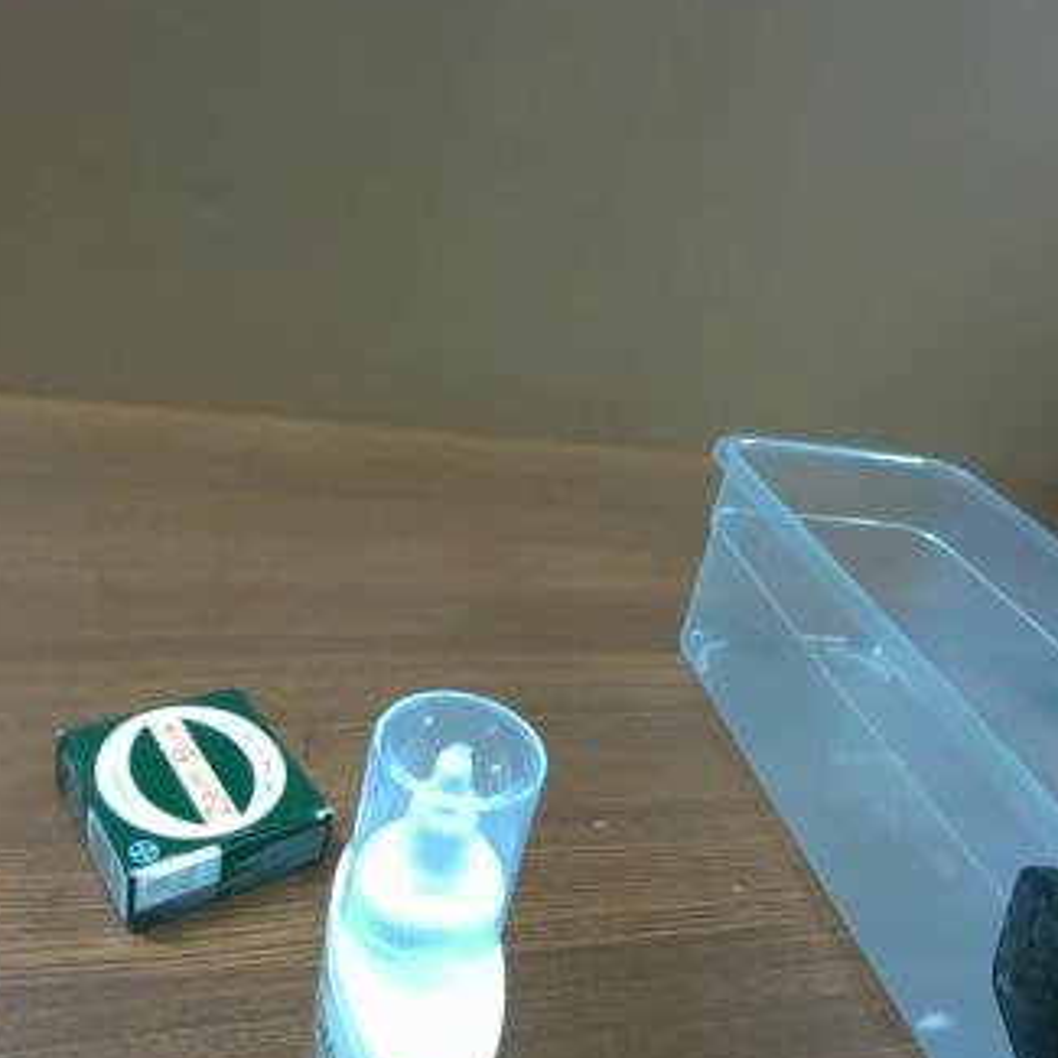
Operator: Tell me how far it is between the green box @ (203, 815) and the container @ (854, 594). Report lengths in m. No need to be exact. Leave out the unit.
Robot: 0.22
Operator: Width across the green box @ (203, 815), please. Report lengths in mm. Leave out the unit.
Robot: 64
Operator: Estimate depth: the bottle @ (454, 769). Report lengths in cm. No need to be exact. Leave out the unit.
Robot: 18
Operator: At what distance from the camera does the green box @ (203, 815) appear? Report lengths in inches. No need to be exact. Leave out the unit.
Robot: 12
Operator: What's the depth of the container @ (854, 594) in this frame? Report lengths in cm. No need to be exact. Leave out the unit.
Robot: 35
